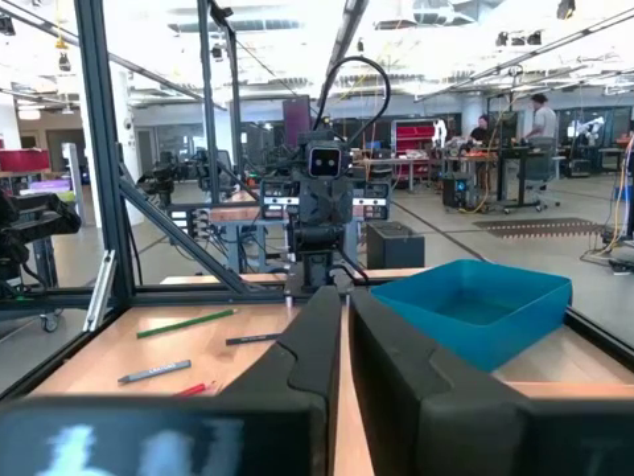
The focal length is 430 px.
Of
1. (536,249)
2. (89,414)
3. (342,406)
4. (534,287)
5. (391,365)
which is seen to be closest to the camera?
(89,414)

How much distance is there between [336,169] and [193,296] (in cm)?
36.6

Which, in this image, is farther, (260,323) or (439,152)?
(439,152)

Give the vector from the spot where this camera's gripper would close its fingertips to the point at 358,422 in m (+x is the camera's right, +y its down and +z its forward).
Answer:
(0.035, 0.170, 0.327)

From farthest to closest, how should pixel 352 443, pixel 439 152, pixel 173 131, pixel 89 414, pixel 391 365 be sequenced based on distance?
pixel 439 152 → pixel 173 131 → pixel 352 443 → pixel 391 365 → pixel 89 414

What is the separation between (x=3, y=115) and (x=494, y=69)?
19.184 ft

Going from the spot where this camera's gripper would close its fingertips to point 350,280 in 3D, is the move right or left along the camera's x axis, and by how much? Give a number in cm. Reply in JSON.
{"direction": "right", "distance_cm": 5.6}

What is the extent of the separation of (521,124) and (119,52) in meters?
4.958

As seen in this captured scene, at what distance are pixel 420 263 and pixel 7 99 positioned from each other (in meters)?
5.052

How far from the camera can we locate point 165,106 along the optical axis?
4890 mm

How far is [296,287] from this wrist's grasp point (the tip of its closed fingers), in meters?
0.685

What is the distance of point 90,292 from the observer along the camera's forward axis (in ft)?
2.690

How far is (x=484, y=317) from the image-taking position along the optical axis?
0.681 metres

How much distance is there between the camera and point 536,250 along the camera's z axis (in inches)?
160.85

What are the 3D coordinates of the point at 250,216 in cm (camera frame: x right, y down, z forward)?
(-34.3, -11.2, 218.0)

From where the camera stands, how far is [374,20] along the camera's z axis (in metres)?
5.038

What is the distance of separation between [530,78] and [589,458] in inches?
246.89

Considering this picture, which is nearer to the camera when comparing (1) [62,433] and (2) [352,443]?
(1) [62,433]

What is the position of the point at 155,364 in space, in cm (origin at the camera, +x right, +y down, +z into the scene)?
(-21.7, 16.9, 56.6)

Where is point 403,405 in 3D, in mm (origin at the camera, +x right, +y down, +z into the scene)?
(13, 26, 66)

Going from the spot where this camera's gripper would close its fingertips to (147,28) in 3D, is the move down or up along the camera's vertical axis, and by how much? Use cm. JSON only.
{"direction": "up", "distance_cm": 231.0}

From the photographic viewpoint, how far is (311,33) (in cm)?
482.2

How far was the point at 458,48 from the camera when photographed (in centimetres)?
522.2

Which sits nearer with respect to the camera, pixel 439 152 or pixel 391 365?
pixel 391 365

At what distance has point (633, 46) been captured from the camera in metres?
5.054

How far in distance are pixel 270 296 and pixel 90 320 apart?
30.0 cm

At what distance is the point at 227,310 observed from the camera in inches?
29.54
